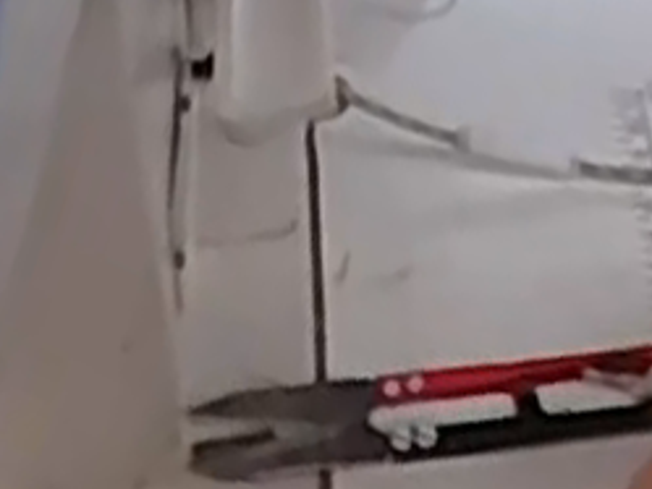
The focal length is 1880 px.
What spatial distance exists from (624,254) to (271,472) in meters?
0.105

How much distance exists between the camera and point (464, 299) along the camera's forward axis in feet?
1.431

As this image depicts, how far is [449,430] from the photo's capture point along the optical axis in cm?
38.9

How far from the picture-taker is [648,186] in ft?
1.471

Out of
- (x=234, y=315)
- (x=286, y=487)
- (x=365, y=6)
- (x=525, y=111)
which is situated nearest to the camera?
(x=286, y=487)

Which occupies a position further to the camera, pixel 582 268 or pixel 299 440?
pixel 582 268

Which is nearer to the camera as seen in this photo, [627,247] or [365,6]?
[627,247]

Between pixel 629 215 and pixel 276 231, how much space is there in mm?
84

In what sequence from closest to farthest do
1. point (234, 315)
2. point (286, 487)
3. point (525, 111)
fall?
point (286, 487)
point (234, 315)
point (525, 111)

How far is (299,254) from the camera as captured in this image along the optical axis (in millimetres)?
442

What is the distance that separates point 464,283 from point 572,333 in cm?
2.7

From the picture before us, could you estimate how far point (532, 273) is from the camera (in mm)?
438

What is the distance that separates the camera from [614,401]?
397 millimetres

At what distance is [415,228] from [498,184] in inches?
0.98

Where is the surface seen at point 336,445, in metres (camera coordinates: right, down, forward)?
(0.002, 0.041, 0.389)

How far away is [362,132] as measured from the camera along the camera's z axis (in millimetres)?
458

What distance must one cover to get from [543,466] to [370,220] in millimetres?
81

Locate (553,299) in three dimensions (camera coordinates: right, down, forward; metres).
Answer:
(0.053, 0.013, 0.436)

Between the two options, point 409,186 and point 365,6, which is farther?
point 365,6

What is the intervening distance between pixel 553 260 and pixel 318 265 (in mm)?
55

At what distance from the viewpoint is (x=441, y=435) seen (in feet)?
1.274

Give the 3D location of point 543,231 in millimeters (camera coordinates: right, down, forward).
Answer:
(52, -3, 445)

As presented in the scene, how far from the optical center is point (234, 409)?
398mm
